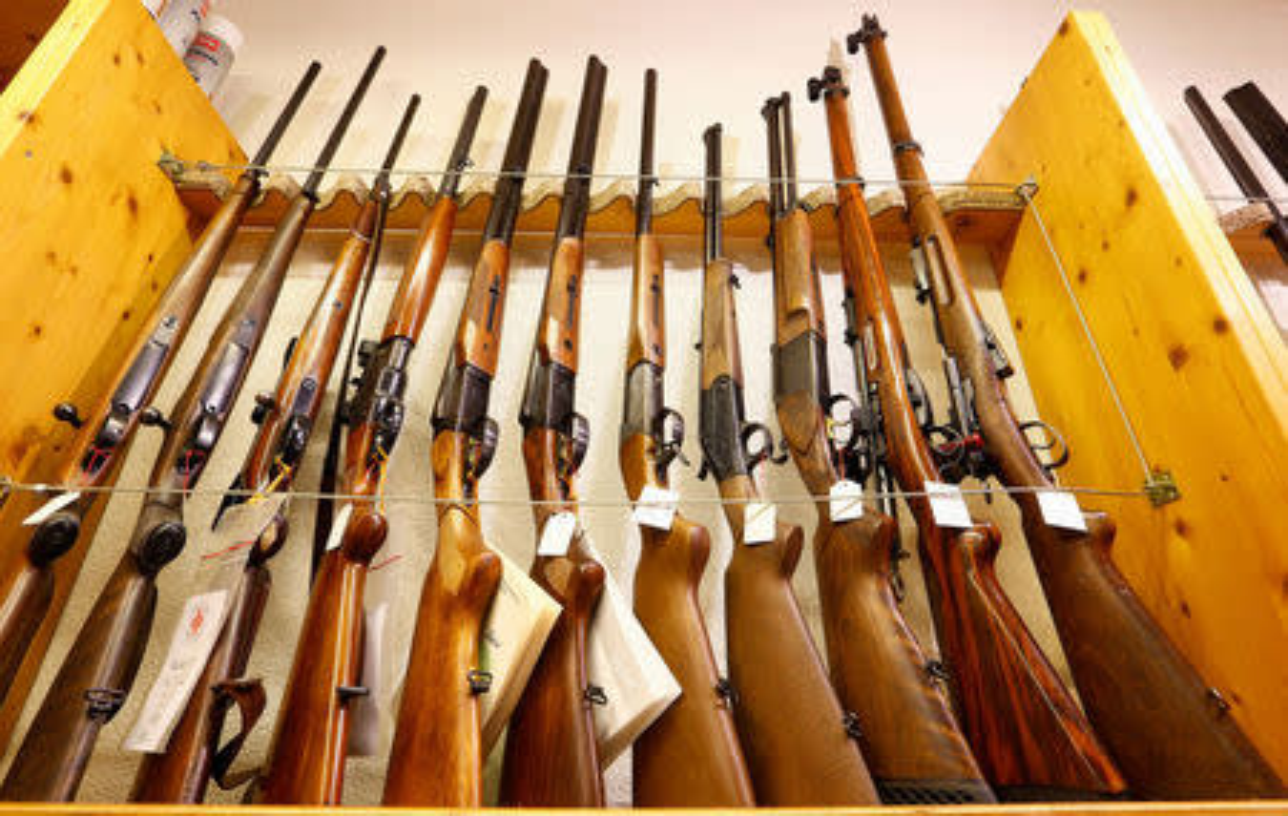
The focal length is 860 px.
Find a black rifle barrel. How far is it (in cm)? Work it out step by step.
Position in the image: (516, 156)
Endpoints: (496, 239), (539, 61)
Size in pixels = sqrt((539 - 496)^2 + (239 - 61)^2) = 183 px
Real size: about 35.8 cm
Distance from the camera = focal length * real size / size in pixels = 860 * 35.8 / 183 = 168.2 cm
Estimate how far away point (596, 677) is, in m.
1.008
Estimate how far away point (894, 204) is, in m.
1.703
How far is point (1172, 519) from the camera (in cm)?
119.0
